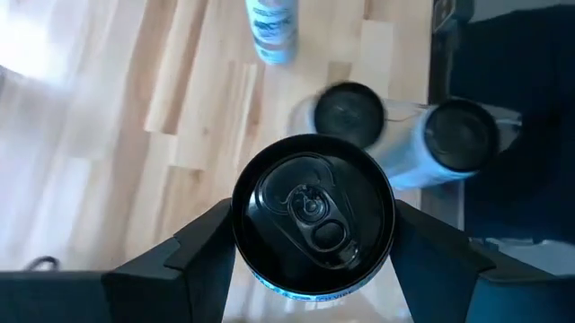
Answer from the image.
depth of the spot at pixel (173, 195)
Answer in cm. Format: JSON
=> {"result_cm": 36.1}
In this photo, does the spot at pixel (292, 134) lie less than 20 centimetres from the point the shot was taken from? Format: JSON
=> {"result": false}
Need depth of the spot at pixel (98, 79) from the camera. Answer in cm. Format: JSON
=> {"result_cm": 39.1}
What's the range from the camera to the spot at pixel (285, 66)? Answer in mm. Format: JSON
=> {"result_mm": 391}
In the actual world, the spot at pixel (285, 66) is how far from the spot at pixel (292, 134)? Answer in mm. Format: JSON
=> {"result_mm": 95}
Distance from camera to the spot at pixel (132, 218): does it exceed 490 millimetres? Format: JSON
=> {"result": false}
